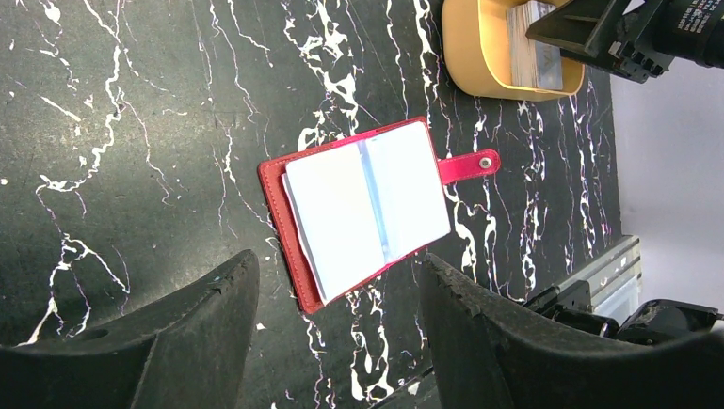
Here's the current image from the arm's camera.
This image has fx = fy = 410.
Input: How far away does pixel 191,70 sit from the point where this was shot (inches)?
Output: roughly 8.8 inches
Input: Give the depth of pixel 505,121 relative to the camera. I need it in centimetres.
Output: roughly 42.8 centimetres
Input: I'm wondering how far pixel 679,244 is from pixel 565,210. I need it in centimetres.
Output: roughly 24.7 centimetres
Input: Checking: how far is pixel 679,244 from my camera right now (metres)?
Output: roughly 0.616 metres
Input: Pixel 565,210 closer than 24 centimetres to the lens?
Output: no
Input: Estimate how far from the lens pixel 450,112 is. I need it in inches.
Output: roughly 14.6 inches
